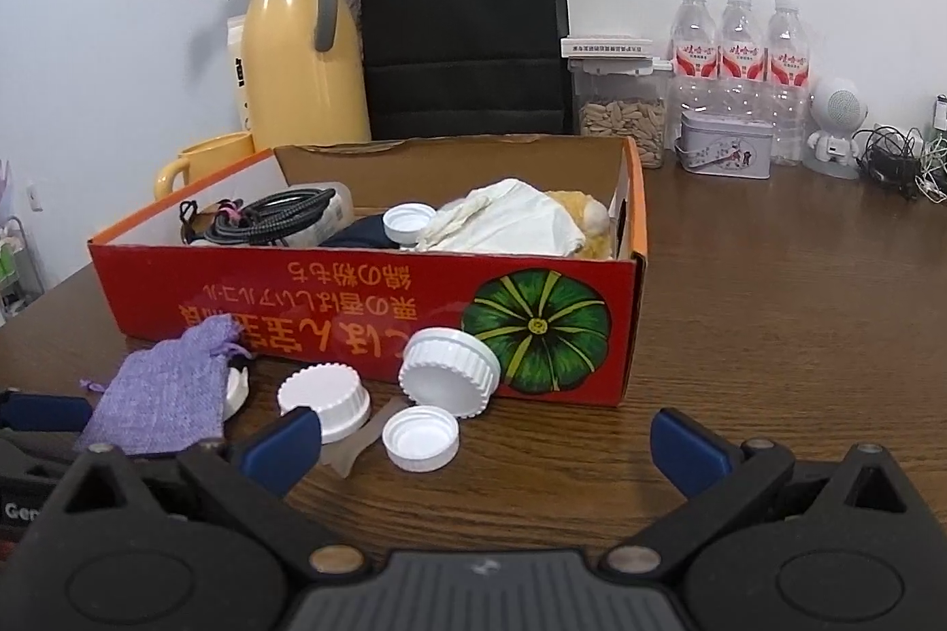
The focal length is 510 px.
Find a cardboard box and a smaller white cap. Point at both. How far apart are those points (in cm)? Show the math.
Cardboard box: at (559, 321), depth ≈ 19.2 cm
Smaller white cap: at (423, 435), depth ≈ 19.1 cm
Offset in the image plane ≈ 6.9 cm
Depth offset = 19.2 - 19.1 = 0.1 cm
Distance = sqrt(offset in the image plane^2 + depth offset^2) = sqrt(6.9^2 + 0.1^2) = 6.9 cm
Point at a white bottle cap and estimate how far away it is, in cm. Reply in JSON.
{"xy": [333, 389], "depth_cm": 20.5}
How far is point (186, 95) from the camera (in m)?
0.806
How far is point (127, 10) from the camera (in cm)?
74.2
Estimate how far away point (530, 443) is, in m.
0.196
